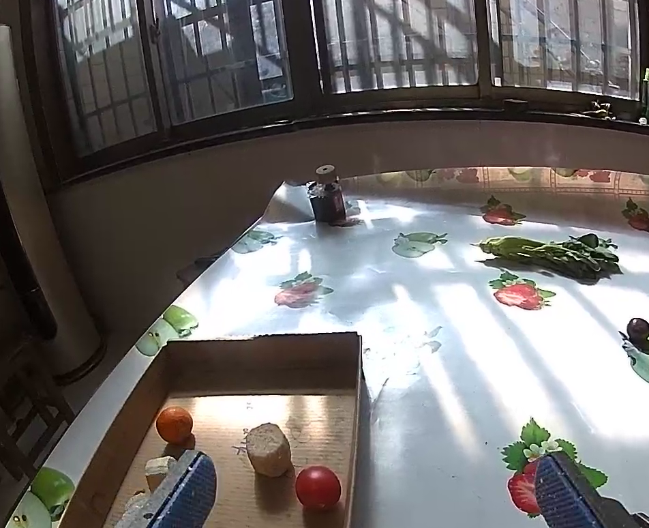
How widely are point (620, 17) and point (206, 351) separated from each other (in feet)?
5.197

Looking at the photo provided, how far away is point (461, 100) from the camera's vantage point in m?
1.291

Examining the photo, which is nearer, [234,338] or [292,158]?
[234,338]

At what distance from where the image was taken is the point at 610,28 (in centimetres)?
102.6

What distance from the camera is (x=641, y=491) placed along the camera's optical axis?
19.1 cm

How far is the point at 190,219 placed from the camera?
5.233 ft

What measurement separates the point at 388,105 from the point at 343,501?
1.352 meters

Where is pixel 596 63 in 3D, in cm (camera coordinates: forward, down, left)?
(110.0, -74.2, -88.1)

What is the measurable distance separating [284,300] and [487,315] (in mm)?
239

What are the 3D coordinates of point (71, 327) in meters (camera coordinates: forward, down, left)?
(1.697, 0.239, 1.198)

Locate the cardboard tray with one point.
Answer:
(354, 394)

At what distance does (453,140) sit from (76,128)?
1740 millimetres

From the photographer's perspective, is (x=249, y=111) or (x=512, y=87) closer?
(x=512, y=87)

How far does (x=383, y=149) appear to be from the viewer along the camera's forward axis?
130.9 cm

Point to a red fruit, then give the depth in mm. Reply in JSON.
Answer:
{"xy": [318, 486], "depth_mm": 234}

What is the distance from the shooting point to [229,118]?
1545mm

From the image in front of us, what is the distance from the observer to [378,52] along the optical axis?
133.1 cm

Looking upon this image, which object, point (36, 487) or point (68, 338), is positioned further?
point (68, 338)

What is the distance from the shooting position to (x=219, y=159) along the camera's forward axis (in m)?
1.459
